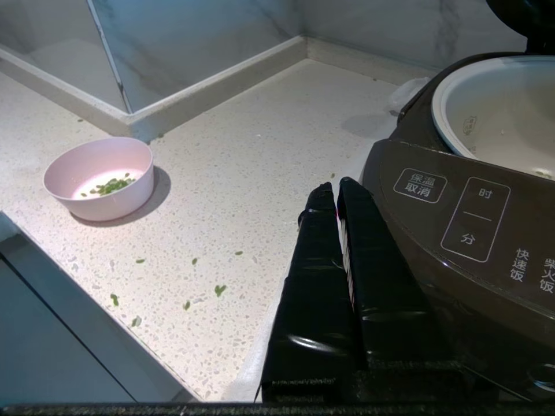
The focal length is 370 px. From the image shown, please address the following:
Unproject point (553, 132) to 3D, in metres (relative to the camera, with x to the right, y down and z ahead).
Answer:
(0.282, -0.077, 0.355)

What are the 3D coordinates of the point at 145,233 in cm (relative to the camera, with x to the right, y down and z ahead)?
(-14.5, 2.9, 43.1)

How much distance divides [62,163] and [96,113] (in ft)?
0.45

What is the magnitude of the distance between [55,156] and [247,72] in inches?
12.70

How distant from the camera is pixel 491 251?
14.0 centimetres

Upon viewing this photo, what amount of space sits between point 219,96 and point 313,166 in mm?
233

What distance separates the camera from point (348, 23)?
0.68m

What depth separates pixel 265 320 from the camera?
1.109 feet

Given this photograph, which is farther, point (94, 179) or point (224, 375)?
point (94, 179)

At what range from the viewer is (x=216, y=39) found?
596mm

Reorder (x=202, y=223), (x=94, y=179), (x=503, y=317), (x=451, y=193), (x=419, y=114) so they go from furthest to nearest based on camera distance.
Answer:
(x=94, y=179) → (x=202, y=223) → (x=419, y=114) → (x=451, y=193) → (x=503, y=317)

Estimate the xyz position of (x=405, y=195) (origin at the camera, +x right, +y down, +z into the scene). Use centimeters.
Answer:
(5.9, -0.6, 16.8)

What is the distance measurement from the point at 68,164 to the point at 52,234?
8.9 cm

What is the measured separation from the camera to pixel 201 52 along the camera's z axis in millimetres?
585

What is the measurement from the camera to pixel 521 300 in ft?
0.40

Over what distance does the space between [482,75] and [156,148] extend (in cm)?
42.8

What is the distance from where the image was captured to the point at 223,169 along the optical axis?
1.667 feet

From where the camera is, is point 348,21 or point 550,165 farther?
point 348,21

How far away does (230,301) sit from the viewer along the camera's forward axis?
358 millimetres

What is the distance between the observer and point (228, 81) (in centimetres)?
63.2

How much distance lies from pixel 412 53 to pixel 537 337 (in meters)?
0.62

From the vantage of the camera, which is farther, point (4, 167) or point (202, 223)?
point (4, 167)

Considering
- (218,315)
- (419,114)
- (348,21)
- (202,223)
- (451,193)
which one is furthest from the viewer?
(348,21)
